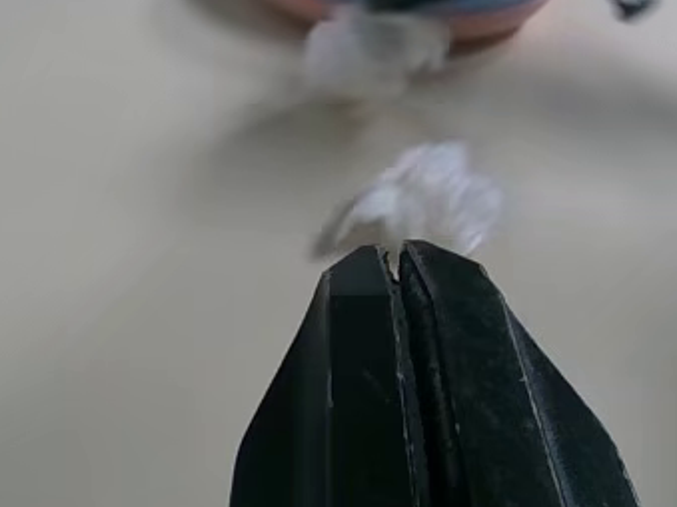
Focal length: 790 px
Prompt: How much distance separates the camera from point [512, 206]?
Response: 298 millimetres

Prompt: How much distance separates the camera from point [388, 34]?
Response: 329 millimetres

Prompt: How much distance separates the camera from point [492, 300]?
Response: 79 millimetres

Prompt: How much distance separates the camera from point [372, 166]?
Response: 311 millimetres

Prompt: How much distance separates the camera from point [182, 164]?
Response: 303 millimetres

Prompt: How much distance separates the camera from point [430, 86]?
Response: 365 millimetres

Prompt: Work out how far point [556, 374] is from the camera's viewpoint.
Response: 73 millimetres

